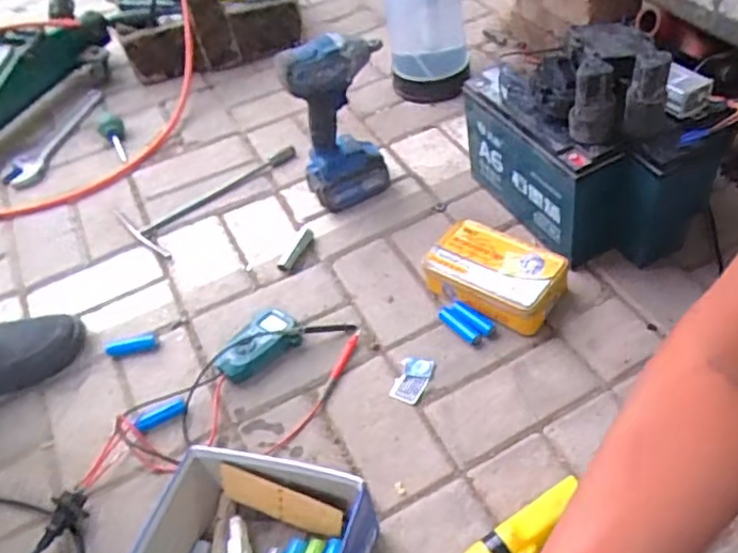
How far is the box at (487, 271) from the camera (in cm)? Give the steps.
Edges: (432, 245), (559, 301)
True size parallel to the image plane ≈ 18.0 cm
Size in the image = √((559 − 432)² + (301 − 245)²) = 139 px
Focal length ≈ 660 px
Depth = focal length × true size ÷ size in the image = 660 × 18.0 ÷ 139 = 85.5 cm
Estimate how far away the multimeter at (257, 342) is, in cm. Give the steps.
Edges: (217, 371), (295, 318)
True size parallel to the image plane ≈ 11.9 cm
Size in the image = √((295 − 217)² + (371 − 318)²) = 94 px
Depth = focal length × true size ÷ size in the image = 660 × 11.9 ÷ 94 = 83.6 cm
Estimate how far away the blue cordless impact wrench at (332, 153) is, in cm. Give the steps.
Edges: (323, 34), (367, 199)
True size parallel to the image plane ≈ 24.7 cm
Size in the image = √((367 − 323)² + (199 − 34)²) = 171 px
Depth = focal length × true size ÷ size in the image = 660 × 24.7 ÷ 171 = 95.3 cm
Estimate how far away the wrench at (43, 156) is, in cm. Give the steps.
Edges: (3, 183), (103, 93)
True size parallel to the image plane ≈ 24.8 cm
Size in the image = √((103 − 3)² + (183 − 93)²) = 135 px
Depth = focal length × true size ÷ size in the image = 660 × 24.8 ÷ 135 = 121.2 cm
